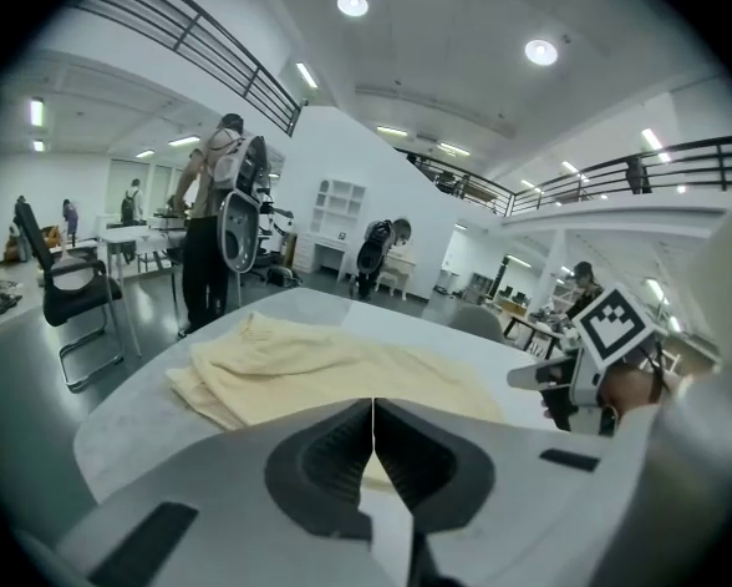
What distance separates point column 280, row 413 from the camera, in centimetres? 19 centimeters
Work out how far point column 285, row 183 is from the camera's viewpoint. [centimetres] 375 centimeters
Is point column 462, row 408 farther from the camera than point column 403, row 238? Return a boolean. false
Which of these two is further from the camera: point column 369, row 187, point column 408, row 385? point column 369, row 187
